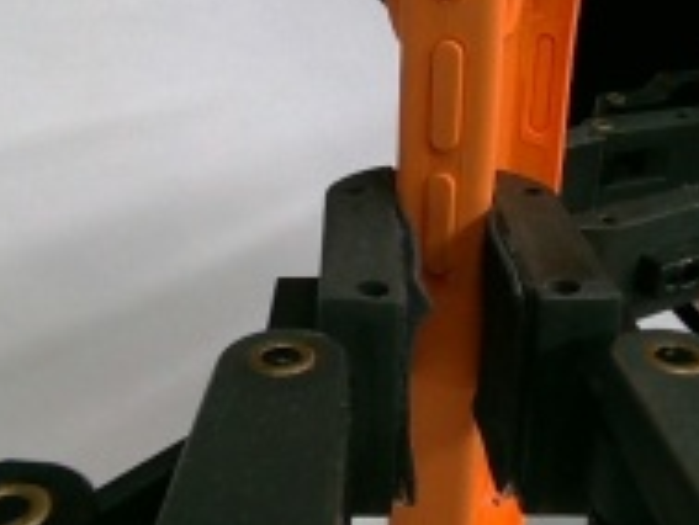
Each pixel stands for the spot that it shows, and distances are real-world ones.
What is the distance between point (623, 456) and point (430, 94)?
0.150 feet

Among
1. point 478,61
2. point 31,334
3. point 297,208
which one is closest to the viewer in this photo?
point 478,61

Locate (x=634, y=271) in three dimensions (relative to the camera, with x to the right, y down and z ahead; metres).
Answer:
(0.056, 0.002, 0.155)

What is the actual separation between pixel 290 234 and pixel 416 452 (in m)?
0.24

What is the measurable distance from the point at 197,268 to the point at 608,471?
0.23 metres

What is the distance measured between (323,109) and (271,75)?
0.03 meters

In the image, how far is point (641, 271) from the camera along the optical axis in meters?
0.15

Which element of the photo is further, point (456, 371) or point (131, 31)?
point (131, 31)

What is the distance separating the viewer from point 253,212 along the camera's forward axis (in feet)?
1.11

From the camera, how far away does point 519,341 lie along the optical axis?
0.273ft

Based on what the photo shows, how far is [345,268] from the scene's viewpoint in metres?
0.09

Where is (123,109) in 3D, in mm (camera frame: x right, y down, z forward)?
(-91, -63, 329)

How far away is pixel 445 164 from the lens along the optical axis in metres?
0.10

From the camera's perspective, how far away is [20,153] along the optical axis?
0.930ft

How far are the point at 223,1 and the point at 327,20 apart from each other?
0.08 meters

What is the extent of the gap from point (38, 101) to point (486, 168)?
0.25 m

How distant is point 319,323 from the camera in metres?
0.08

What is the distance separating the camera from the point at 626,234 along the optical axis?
150mm

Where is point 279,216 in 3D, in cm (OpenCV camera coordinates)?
(-3.0, -2.0, 34.8)

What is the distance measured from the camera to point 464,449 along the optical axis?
0.366 ft

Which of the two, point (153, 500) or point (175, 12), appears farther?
point (175, 12)

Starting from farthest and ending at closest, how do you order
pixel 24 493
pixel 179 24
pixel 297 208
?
pixel 179 24 → pixel 297 208 → pixel 24 493

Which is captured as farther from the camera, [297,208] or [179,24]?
[179,24]
